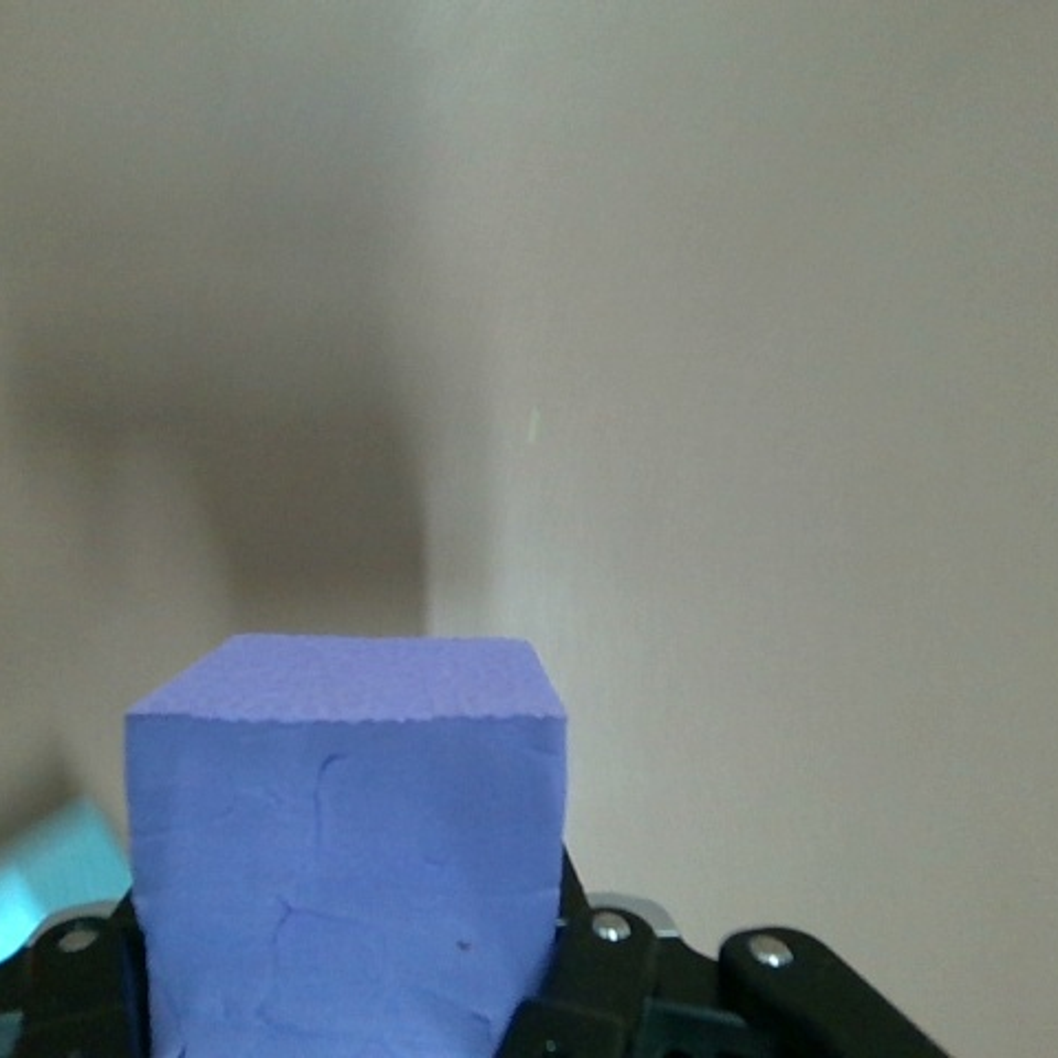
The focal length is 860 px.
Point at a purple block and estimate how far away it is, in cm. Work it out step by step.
Position in the image: (347, 803)
Edge pixels: (133, 846), (560, 846)
Span in pixels = 560 - 133 = 427 px
Physical span ≈ 5.7 cm
Distance = focal length * physical span / span in pixels = 860 * 5.7 / 427 = 11.5 cm
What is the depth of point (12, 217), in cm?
27.0
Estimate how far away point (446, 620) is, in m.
0.282
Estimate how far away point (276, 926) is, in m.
0.112
